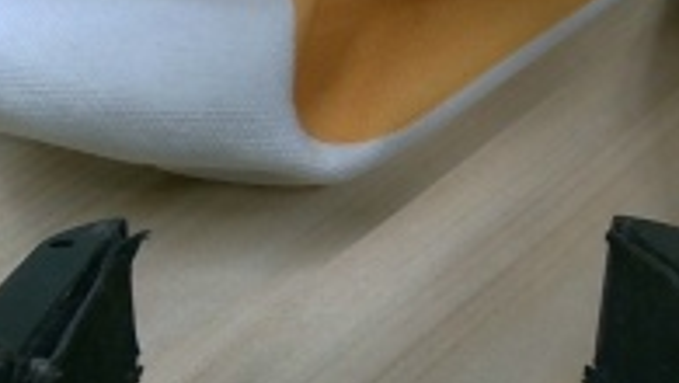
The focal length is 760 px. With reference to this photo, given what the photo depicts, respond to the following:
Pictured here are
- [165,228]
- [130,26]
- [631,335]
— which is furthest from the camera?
[165,228]

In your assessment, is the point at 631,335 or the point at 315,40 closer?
the point at 631,335

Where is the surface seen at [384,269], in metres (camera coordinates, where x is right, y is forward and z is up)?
(0.008, 0.138, -0.014)

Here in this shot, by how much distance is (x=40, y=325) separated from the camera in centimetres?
7.2

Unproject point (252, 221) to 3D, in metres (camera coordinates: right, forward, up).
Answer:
(-0.016, 0.141, -0.006)

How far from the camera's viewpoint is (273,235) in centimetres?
14.0

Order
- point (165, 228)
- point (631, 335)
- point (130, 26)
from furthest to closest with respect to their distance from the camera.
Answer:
point (165, 228) > point (130, 26) > point (631, 335)

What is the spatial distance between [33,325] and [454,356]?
3.12 inches

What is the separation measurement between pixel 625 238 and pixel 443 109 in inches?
2.18

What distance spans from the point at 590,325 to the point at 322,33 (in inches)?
2.77

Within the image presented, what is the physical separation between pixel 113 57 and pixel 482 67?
0.07m

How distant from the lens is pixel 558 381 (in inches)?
5.10

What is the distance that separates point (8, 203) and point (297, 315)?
59 millimetres

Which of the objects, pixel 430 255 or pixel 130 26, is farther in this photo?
pixel 430 255

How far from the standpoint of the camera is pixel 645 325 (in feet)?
0.26

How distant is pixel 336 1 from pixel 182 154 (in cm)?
4.2

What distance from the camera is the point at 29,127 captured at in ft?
0.39

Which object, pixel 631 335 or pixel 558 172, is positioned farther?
pixel 558 172

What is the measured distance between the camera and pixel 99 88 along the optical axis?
0.377 feet

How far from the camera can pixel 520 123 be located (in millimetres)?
154

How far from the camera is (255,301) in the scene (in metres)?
0.13

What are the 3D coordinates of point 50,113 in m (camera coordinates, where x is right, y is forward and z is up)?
(-0.045, 0.115, 0.012)

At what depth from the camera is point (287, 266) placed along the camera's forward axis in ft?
0.45
